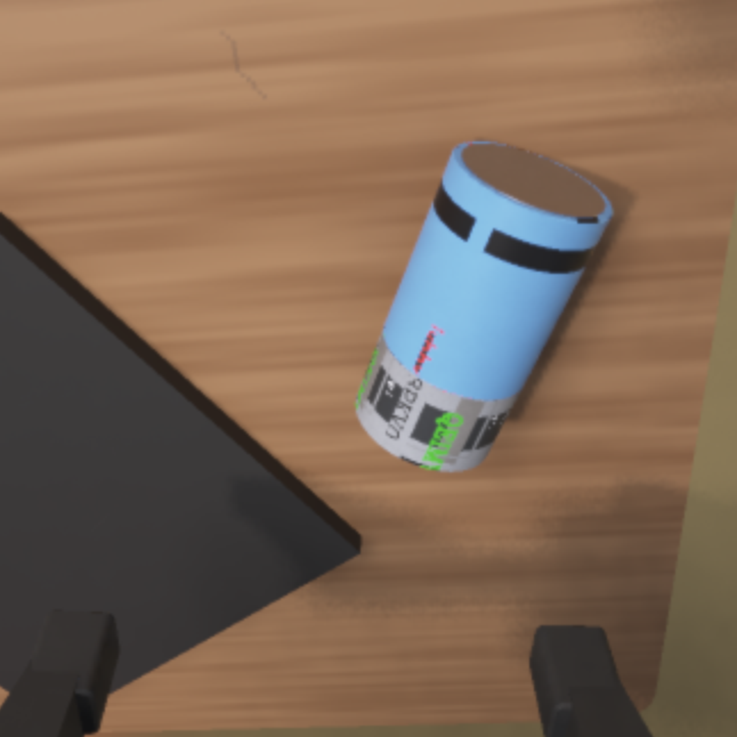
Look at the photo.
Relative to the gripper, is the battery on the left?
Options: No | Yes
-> No
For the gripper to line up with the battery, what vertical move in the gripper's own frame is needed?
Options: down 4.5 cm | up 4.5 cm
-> up 4.5 cm
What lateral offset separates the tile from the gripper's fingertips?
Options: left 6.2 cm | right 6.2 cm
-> left 6.2 cm
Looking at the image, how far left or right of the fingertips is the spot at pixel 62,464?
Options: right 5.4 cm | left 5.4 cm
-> left 5.4 cm
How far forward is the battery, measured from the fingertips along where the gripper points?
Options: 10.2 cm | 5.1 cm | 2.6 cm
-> 2.6 cm
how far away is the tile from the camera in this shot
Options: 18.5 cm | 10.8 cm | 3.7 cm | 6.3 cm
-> 18.5 cm
